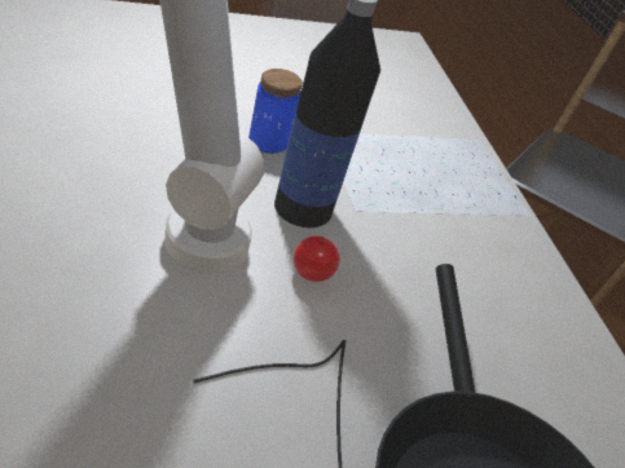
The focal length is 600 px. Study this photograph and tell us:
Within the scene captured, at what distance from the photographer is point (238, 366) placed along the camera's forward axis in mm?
664

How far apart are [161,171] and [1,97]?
31.0cm

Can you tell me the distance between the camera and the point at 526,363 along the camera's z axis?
2.531 feet

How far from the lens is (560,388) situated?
755 mm

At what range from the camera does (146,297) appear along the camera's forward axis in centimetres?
70.4

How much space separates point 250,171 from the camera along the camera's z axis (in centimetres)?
71.3

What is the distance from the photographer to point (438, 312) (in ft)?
2.633

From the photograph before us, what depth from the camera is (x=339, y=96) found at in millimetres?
728

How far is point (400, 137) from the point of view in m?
1.104

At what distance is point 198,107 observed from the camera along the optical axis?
24.91 inches

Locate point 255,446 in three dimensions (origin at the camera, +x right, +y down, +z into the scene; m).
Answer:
(-0.058, 0.217, 0.598)

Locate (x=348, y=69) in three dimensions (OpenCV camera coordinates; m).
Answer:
(0.039, -0.189, 0.712)

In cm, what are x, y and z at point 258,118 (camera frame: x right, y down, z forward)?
(-8.7, -18.1, 94.4)
